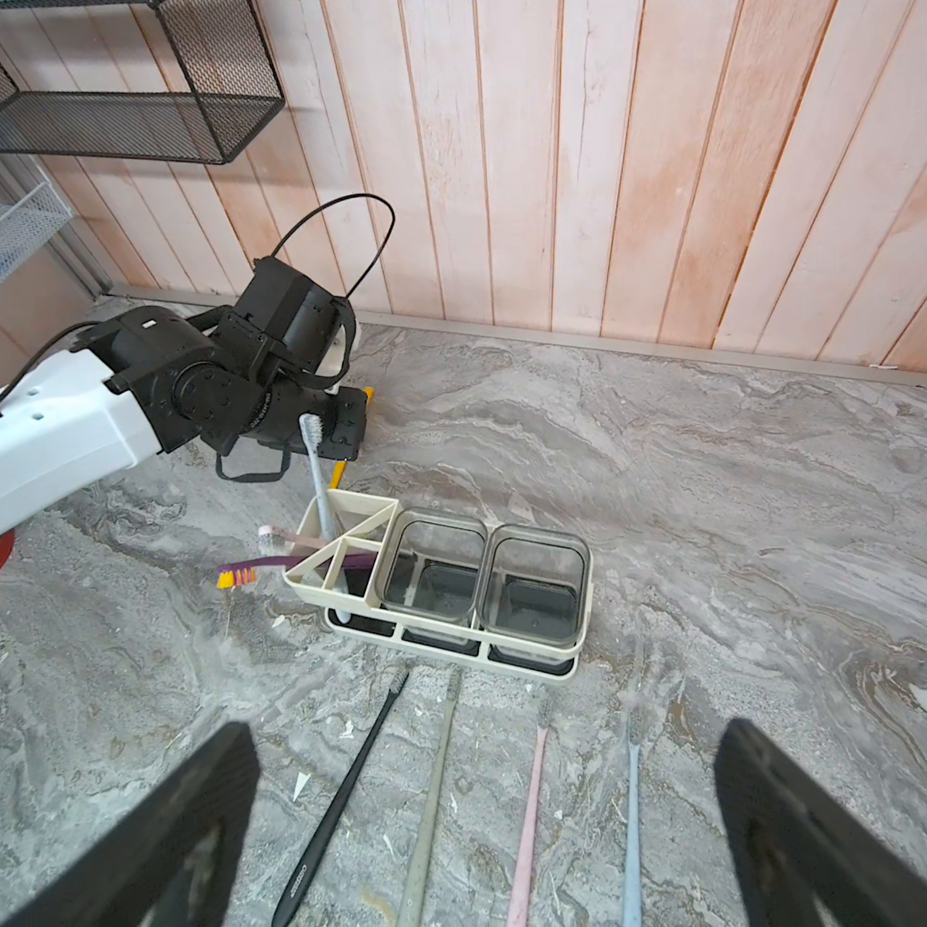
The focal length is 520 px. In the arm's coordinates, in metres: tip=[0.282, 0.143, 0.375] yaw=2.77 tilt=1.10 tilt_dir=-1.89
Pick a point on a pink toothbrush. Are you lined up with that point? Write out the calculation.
Pink toothbrush: pixel (531, 809)
Spot straight below the gripper: (539, 836)
Offset right in the image ~ -0.005 m
Offset up in the image ~ 0.016 m
Image right, in the arm's axes = (cos(yaw), sin(yaw)) = (cos(2.77), sin(2.77)) = (-0.932, 0.363)
Image up, in the arm's axes = (-sin(yaw), cos(yaw)) = (-0.363, -0.932)
Move = offset right * image right + offset up * image up = -0.005 * (-0.932, 0.363) + 0.016 * (-0.363, -0.932) = (-0.001, -0.017) m
Target = tip + move = (0.282, 0.143) + (-0.001, -0.017) = (0.281, 0.126) m
Distance to move = sqrt((-0.001)**2 + (-0.017)**2) = 0.017 m
Lined up (within 0.02 m)? 0.017 < 0.02, so yes
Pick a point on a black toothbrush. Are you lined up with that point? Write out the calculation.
Black toothbrush: pixel (305, 870)
Spot straight below the gripper: (539, 836)
Offset right in the image ~ -0.174 m
Offset up in the image ~ -0.021 m
Image right, in the arm's axes = (cos(yaw), sin(yaw)) = (cos(2.77), sin(2.77)) = (-0.932, 0.363)
Image up, in the arm's axes = (-sin(yaw), cos(yaw)) = (-0.363, -0.932)
Move = offset right * image right + offset up * image up = -0.174 * (-0.932, 0.363) + (-0.021) * (-0.363, -0.932) = (0.170, -0.044) m
Target = tip + move = (0.282, 0.143) + (0.170, -0.044) = (0.452, 0.099) m
Distance to move = sqrt(0.170**2 + (-0.044)**2) = 0.176 m
Lined up (within 0.02 m)? 0.176 >= 0.02, so no
